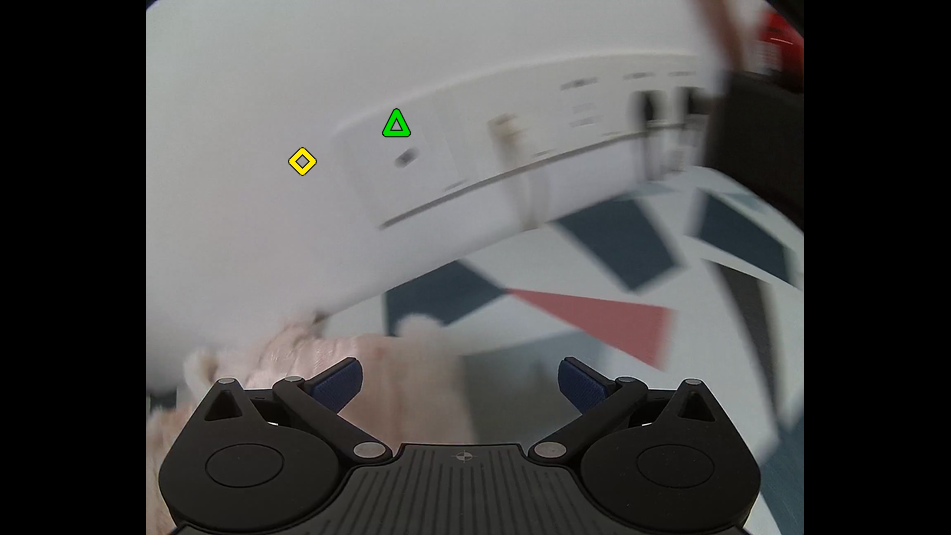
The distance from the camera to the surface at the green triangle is 9 inches.
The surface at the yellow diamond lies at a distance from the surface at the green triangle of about 3 inches.
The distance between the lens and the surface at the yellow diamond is 9 inches.
